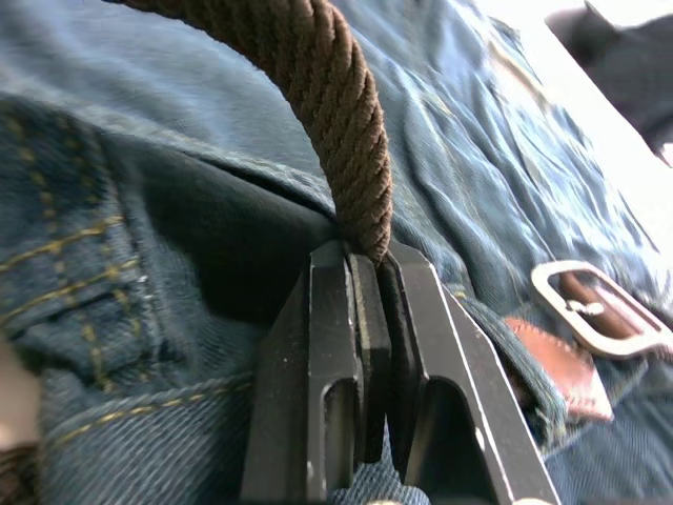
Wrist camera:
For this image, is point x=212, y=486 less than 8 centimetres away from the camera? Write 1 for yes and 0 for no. 1
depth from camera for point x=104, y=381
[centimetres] about 6.7 centimetres
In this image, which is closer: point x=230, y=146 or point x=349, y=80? point x=349, y=80
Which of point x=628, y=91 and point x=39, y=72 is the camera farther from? point x=628, y=91
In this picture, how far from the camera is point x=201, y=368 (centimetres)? about 7.6 centimetres
